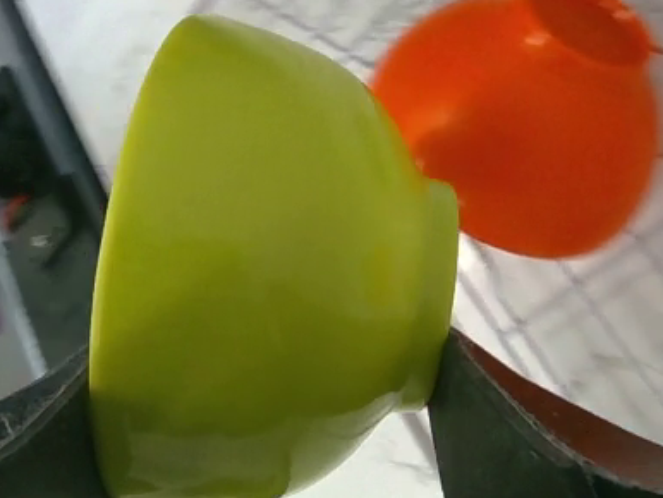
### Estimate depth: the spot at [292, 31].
42.0 cm

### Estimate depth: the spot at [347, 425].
12.3 cm

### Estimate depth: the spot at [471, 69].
22.0 cm

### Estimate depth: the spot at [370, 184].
12.0 cm

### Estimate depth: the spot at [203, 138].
10.7 cm

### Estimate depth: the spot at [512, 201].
21.7 cm

